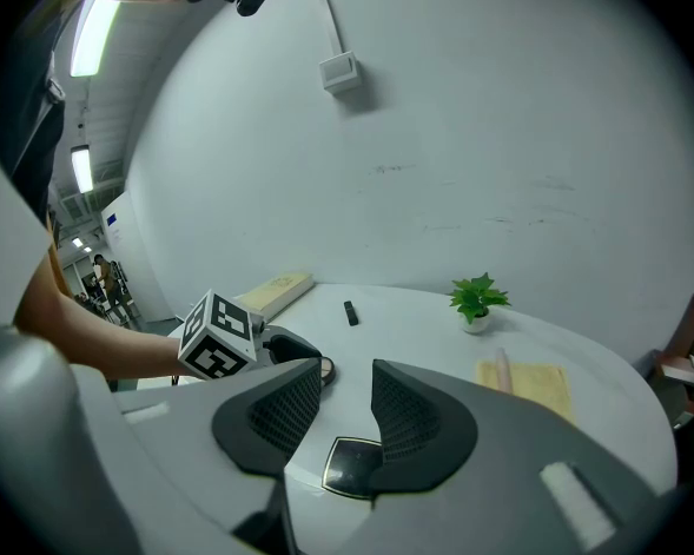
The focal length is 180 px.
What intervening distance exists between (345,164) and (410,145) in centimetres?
16.4

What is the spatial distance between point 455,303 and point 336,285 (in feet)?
1.197

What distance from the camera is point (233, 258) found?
0.747 metres

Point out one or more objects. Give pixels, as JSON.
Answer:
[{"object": "black square compact", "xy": [351, 463]}]

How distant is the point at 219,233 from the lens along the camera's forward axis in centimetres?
71.8

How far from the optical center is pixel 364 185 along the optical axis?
41.9 centimetres

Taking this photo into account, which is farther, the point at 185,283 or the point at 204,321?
the point at 185,283

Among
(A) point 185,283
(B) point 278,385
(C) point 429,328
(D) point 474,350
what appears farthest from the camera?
(A) point 185,283

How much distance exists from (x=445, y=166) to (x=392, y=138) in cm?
13.7

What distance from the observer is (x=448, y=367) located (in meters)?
0.247

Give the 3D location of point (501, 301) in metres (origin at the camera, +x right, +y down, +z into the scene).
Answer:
(0.264, 0.040, 0.247)

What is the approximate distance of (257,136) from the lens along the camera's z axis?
0.446 m

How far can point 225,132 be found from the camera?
0.474m

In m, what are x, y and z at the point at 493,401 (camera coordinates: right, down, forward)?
(0.058, 0.049, 0.050)

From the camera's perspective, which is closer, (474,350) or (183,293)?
(474,350)

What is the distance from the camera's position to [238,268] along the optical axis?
76.0cm

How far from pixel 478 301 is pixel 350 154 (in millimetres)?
431

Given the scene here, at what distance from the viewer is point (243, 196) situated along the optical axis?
22.49 inches
